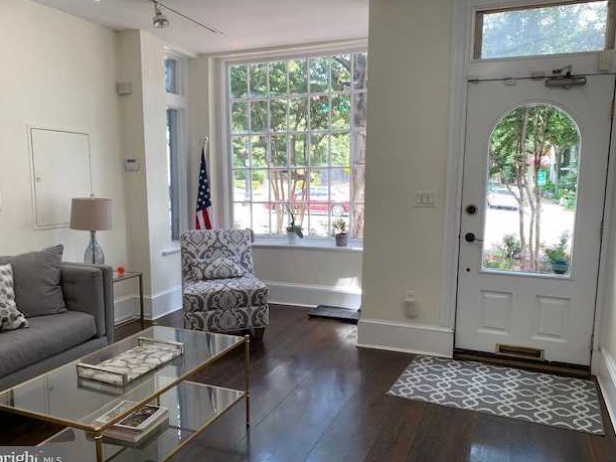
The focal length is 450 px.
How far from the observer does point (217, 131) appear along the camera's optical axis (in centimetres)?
502

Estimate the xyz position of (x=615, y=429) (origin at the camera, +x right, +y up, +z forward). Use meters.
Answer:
(1.63, -1.05, 2.38)

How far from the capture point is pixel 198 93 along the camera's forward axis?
493 cm

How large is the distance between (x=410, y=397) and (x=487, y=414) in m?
0.44

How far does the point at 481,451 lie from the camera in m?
2.22

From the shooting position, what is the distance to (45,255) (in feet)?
9.98

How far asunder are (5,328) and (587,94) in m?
3.88

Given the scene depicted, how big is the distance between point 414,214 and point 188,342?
1865 millimetres

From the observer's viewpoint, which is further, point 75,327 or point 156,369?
point 75,327

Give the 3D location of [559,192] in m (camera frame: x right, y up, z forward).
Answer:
(1.72, 0.26, 3.08)

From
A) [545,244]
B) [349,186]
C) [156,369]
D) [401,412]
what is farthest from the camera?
[349,186]

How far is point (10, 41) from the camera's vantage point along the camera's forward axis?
10.7 feet

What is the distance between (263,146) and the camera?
4943mm

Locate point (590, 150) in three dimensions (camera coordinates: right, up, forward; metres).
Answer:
(1.86, 0.53, 2.96)

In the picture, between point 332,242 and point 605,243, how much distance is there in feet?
8.03

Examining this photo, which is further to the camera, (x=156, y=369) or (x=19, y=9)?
(x=19, y=9)

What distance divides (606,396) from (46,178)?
4.19 metres

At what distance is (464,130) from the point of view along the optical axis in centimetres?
321

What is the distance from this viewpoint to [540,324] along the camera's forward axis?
3173 mm

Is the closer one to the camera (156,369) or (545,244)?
(156,369)

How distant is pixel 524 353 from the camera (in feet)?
10.6

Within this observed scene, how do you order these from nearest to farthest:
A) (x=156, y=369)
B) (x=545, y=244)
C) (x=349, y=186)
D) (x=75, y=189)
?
(x=156, y=369)
(x=545, y=244)
(x=75, y=189)
(x=349, y=186)

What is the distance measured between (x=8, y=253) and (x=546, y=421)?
12.2 ft
